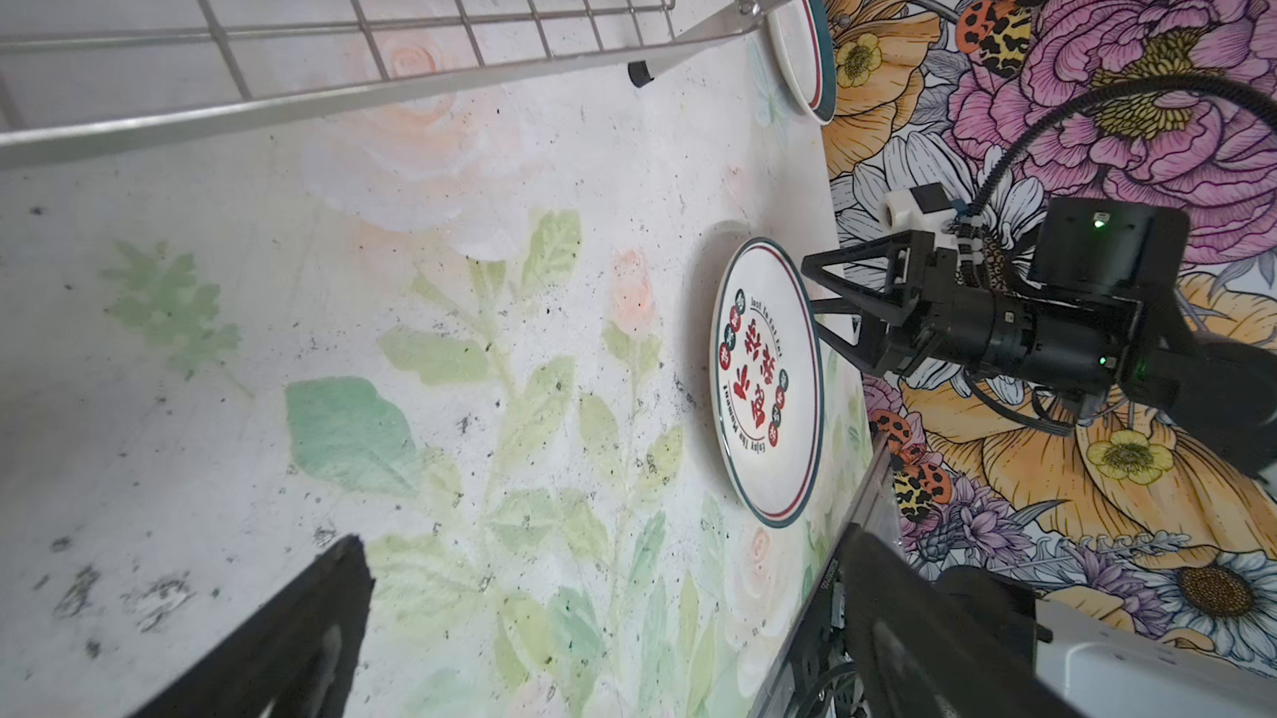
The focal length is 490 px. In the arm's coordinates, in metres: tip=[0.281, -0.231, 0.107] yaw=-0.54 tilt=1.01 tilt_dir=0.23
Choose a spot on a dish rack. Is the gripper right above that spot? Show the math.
Dish rack: at (124, 37)
Spot straight below the gripper: (378, 486)
Gap right in the image ≈ -0.074 m
Gap up in the image ≈ 0.115 m
Image right, in the arm's axes = (cos(yaw), sin(yaw)) = (cos(-0.54), sin(-0.54)) = (0.858, -0.514)
Image up, in the arm's axes = (-sin(yaw), cos(yaw)) = (0.514, 0.858)
Move = gap right × image right + gap up × image up = -0.074 × (0.858, -0.514) + 0.115 × (0.514, 0.858) = (-0.004, 0.137) m
Goal = tip + move = (0.281, -0.231) + (-0.004, 0.137) = (0.277, -0.094) m
Length of the move = √((-0.004)² + 0.137²) = 0.137 m
Lined up (within 0.02 m)? 0.137 ≥ 0.02, so no
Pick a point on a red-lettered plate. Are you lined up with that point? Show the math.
Red-lettered plate: at (768, 384)
Spot straight below the gripper: (378, 486)
Gap right in the image ≈ 0.311 m
Gap up in the image ≈ 0.027 m
Image right, in the arm's axes = (cos(yaw), sin(yaw)) = (cos(-0.54), sin(-0.54)) = (0.858, -0.514)
Image up, in the arm's axes = (-sin(yaw), cos(yaw)) = (0.514, 0.858)
Move = gap right × image right + gap up × image up = 0.311 × (0.858, -0.514) + 0.027 × (0.514, 0.858) = (0.281, -0.137) m
Goal = tip + move = (0.281, -0.231) + (0.281, -0.137) = (0.562, -0.368) m
Length of the move = √(0.281² + (-0.137)²) = 0.313 m
Lined up (within 0.02 m)? 0.313 ≥ 0.02, so no
